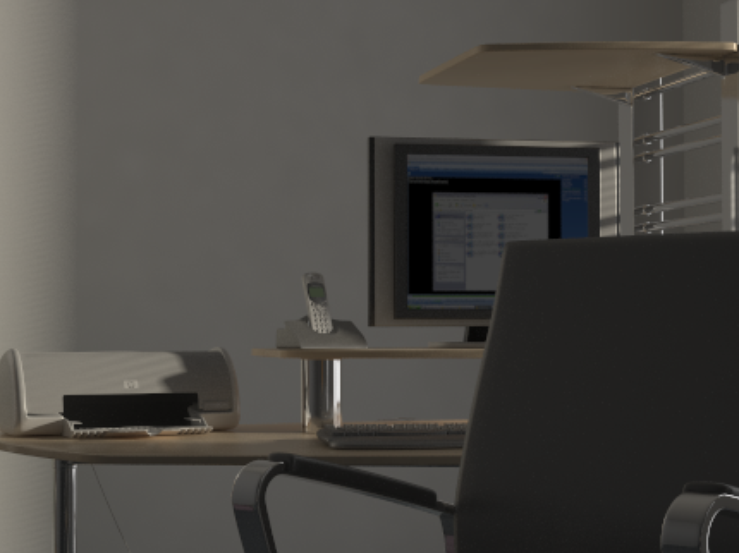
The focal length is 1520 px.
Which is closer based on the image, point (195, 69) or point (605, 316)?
point (605, 316)

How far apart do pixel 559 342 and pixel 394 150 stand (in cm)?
115

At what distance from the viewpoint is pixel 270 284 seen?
15.0 ft

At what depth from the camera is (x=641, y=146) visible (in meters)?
3.36

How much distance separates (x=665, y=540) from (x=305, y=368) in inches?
62.2

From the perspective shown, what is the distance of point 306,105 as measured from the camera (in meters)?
4.61

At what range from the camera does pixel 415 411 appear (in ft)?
15.3

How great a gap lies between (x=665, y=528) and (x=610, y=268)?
23.9 inches

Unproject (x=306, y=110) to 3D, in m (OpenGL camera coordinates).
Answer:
(-0.19, 0.50, -4.61)

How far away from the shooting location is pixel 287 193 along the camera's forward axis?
15.0ft

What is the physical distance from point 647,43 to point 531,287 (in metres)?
1.06

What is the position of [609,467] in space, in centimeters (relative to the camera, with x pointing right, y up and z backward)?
(29, -23, -181)

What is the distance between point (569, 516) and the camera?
71.7 inches

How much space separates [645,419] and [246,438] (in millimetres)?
1089

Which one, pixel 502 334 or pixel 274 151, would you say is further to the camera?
pixel 274 151

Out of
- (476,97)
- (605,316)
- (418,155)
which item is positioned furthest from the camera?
(476,97)

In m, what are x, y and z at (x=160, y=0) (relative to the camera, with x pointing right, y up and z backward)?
(-0.61, 0.81, -4.50)

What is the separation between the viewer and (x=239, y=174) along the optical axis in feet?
14.9

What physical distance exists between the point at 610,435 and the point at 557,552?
155 millimetres

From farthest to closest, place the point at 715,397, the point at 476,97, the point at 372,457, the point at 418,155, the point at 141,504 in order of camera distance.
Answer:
the point at 476,97 → the point at 141,504 → the point at 418,155 → the point at 372,457 → the point at 715,397

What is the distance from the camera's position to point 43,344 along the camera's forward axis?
14.4 ft

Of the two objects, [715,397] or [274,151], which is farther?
[274,151]

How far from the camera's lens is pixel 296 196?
4593mm
